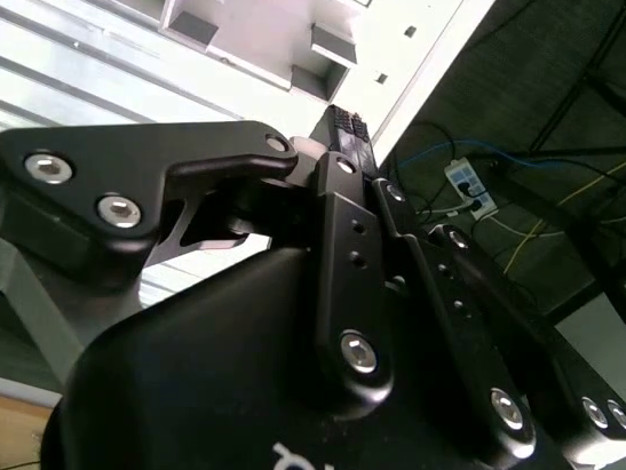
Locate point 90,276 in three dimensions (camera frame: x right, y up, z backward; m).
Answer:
(-0.036, -0.007, -0.073)

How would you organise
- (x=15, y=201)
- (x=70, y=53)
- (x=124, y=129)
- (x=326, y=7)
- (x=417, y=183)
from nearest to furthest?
(x=15, y=201)
(x=124, y=129)
(x=326, y=7)
(x=70, y=53)
(x=417, y=183)

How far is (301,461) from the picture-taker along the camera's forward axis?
0.197 feet

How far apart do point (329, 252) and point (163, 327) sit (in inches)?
1.37

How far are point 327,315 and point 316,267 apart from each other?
0.015 meters

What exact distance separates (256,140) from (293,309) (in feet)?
0.167

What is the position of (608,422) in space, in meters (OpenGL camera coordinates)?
(0.061, -0.039, -0.095)

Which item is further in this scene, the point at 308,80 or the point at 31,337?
the point at 308,80

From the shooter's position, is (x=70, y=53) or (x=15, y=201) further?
(x=70, y=53)

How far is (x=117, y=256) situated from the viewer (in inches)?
2.79

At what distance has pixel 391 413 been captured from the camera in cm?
7.4

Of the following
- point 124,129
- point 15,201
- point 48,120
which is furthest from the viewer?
point 48,120

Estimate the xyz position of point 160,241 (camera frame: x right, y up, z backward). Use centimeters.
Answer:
(-3.3, -0.1, -9.9)

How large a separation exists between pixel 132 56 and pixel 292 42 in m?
0.125

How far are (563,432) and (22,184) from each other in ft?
0.365

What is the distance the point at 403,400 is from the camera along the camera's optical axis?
78 mm

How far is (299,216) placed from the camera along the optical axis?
12.0 centimetres

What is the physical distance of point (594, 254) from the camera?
1307mm

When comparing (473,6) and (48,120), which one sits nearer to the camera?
(473,6)

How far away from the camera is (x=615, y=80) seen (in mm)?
1179

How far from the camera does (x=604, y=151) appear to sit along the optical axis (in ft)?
3.297

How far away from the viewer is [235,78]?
35.3 cm

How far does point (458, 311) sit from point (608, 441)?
1.53 inches
